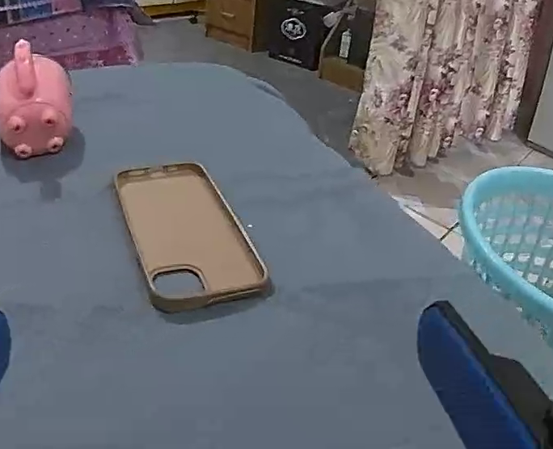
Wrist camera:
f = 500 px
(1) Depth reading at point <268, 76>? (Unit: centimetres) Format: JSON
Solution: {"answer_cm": 218.1}
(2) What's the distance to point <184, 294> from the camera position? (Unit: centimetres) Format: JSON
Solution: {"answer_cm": 29.7}
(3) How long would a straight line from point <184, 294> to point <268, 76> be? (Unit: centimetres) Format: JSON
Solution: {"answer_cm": 201.3}
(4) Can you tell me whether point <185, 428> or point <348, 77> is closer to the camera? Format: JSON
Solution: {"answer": "point <185, 428>"}
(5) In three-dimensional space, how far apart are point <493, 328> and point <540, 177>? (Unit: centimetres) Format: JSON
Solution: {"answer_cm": 25.4}
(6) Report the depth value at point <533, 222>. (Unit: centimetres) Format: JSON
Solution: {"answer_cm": 50.5}
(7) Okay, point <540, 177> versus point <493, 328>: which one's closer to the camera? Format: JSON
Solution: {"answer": "point <493, 328>"}
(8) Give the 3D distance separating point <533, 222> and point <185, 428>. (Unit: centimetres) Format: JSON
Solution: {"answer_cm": 44.2}
